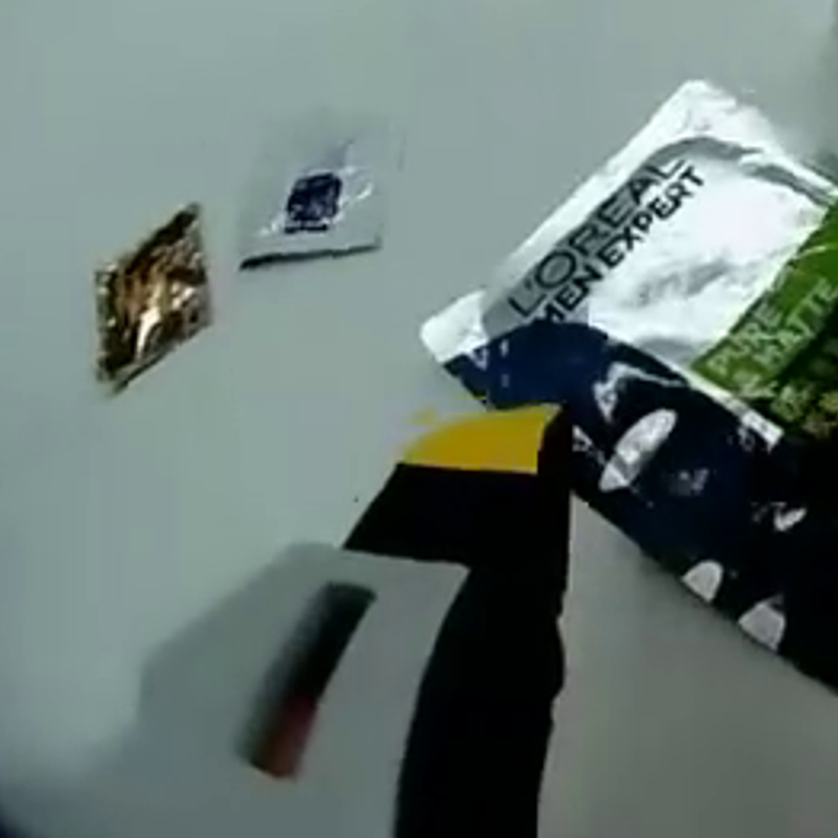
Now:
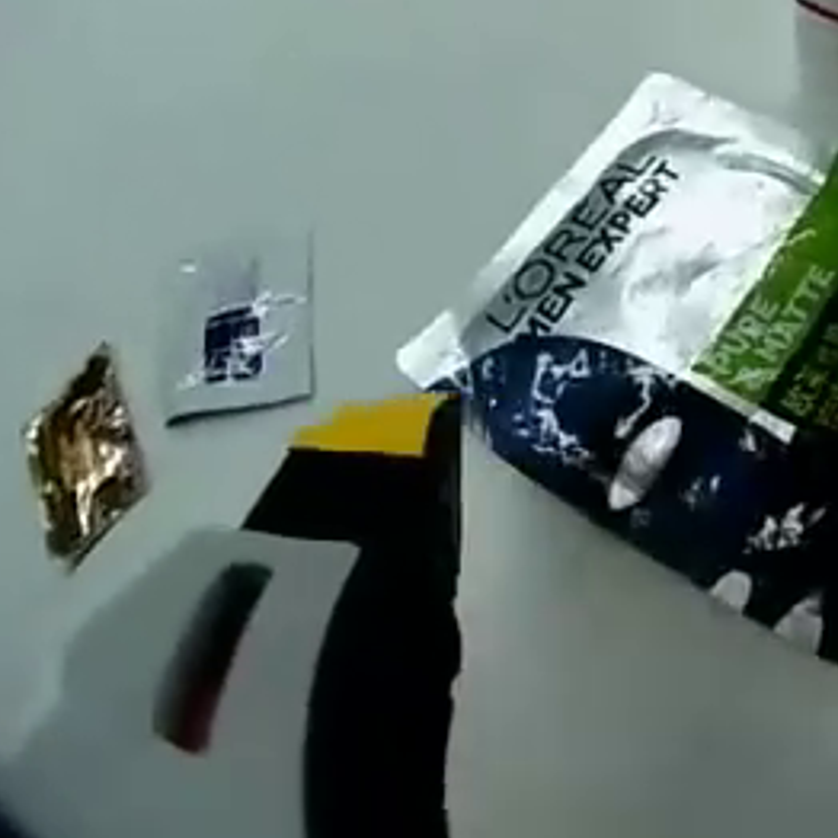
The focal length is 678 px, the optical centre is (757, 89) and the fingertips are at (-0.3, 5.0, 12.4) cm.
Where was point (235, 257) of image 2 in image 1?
[325, 135]
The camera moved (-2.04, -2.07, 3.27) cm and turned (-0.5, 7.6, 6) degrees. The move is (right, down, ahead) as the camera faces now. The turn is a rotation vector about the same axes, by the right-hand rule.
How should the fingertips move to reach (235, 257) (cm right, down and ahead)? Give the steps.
Same point in image 1: (325, 135)
Lens distortion: too large to triangulate
Depth ≈ 16.9 cm
Right of the camera ≈ -17.2 cm
Down from the camera ≈ 5.5 cm
Offset = (right, down, depth) - fingertips = (-17.2, 5.5, 16.9) - (-0.3, 5.0, 12.4) = (-16.9, 0.5, 4.5) cm
If I closed now, would that point be between the fingertips? no
